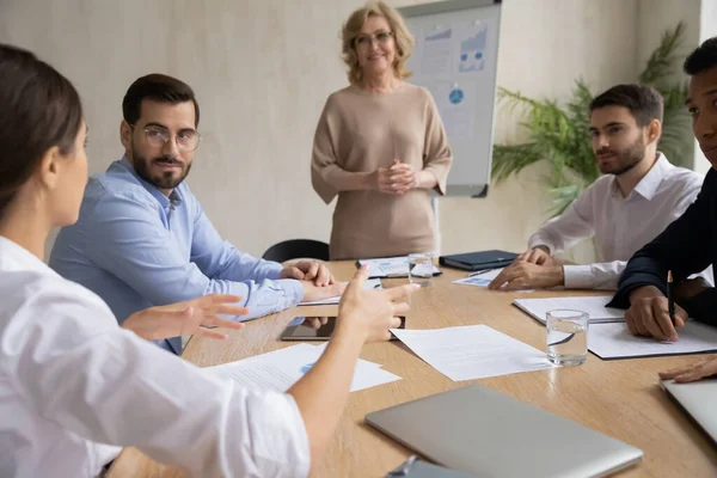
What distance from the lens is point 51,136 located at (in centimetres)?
75

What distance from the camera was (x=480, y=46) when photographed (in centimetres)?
368

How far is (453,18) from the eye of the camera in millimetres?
3734

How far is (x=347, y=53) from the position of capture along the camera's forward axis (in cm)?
290

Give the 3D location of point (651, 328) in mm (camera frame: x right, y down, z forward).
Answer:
(662, 201, 1342)

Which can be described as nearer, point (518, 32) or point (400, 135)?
point (400, 135)

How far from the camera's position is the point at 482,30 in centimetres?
367

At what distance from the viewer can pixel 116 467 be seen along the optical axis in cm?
84

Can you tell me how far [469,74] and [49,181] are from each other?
3.31 metres

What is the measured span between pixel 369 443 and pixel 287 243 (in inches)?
84.9

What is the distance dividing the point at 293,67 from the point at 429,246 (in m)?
2.11

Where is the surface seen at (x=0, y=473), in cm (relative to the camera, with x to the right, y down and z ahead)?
(-44, 29, 73)

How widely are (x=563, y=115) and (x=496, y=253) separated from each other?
80.6 inches

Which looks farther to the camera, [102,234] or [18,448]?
[102,234]

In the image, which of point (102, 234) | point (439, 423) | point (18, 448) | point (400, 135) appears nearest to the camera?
point (18, 448)

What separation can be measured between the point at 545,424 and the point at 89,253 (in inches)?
50.6

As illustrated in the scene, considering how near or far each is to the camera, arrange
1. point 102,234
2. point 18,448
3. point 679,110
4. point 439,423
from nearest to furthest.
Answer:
point 18,448
point 439,423
point 102,234
point 679,110

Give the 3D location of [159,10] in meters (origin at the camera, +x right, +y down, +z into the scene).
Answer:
(-1.40, -1.62, 4.20)

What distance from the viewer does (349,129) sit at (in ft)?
9.14

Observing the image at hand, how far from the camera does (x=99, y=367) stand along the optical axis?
630mm

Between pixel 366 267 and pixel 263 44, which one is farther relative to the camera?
pixel 263 44

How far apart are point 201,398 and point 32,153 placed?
38cm

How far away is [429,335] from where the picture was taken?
1411mm
